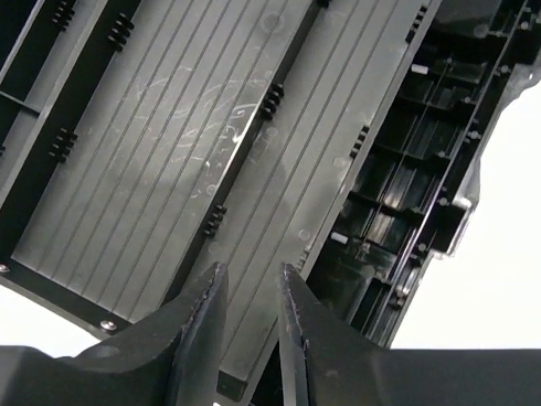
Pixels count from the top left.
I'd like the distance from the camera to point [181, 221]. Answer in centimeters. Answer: approx. 22 centimeters
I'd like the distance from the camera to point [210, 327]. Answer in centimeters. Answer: approx. 11 centimeters
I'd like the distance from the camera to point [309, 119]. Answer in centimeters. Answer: approx. 22 centimeters
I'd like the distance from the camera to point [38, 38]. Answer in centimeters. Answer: approx. 27 centimeters
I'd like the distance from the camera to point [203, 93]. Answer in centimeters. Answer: approx. 23 centimeters
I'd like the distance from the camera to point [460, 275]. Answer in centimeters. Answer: approx. 40 centimeters
